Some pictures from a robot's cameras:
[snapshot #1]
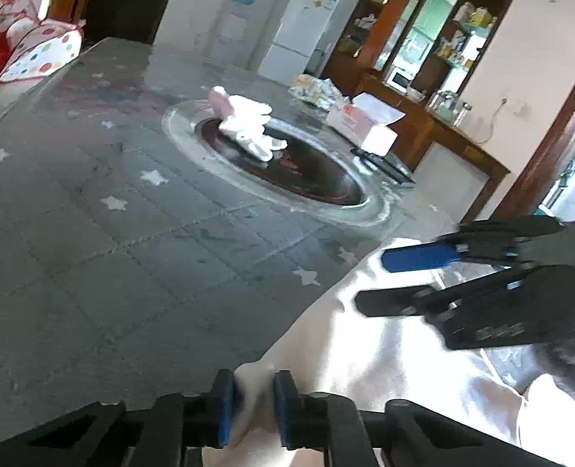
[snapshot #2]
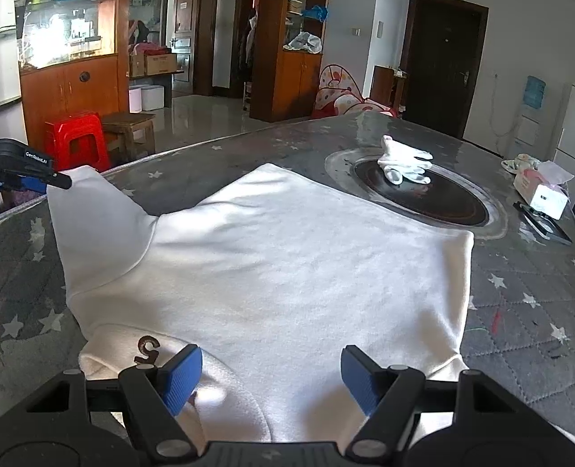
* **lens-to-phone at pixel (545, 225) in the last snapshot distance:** 46.8 centimetres.
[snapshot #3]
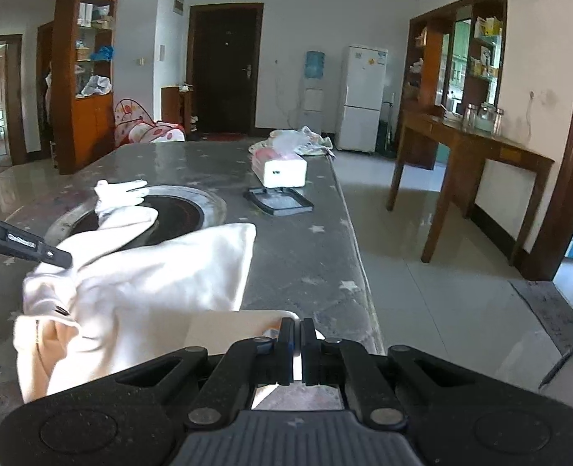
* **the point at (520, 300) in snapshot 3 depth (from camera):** 137.6 centimetres.
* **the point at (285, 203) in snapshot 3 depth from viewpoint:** 53.3 centimetres.
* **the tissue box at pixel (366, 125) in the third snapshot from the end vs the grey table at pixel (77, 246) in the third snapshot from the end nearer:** The grey table.
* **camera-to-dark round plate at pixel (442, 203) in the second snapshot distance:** 46.9 centimetres.
